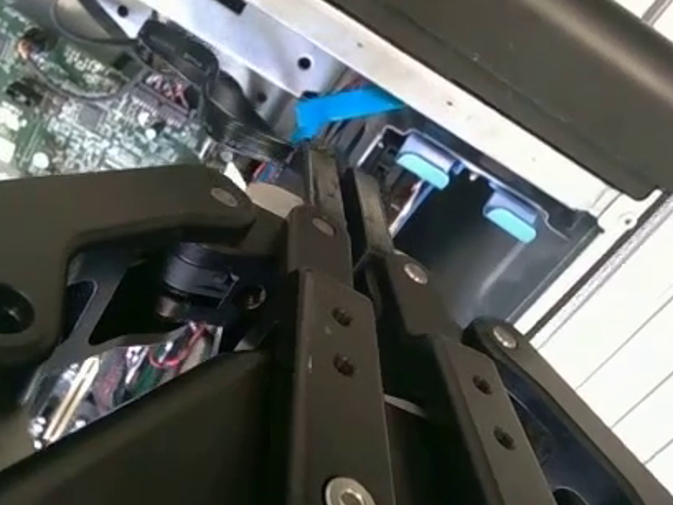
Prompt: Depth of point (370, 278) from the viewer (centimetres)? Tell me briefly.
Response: Point (370, 278) has a depth from the camera of 13.2 centimetres.

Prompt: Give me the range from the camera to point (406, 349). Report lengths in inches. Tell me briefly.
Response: Measured from the camera, point (406, 349) is 4.3 inches away.

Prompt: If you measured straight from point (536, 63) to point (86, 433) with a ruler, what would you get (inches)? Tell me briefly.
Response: The distance of point (536, 63) from point (86, 433) is about 5.6 inches.

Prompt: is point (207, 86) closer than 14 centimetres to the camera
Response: Nope

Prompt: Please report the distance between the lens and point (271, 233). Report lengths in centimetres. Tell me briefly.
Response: Point (271, 233) lies at roughly 12.1 centimetres from the camera.

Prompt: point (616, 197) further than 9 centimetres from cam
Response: Yep

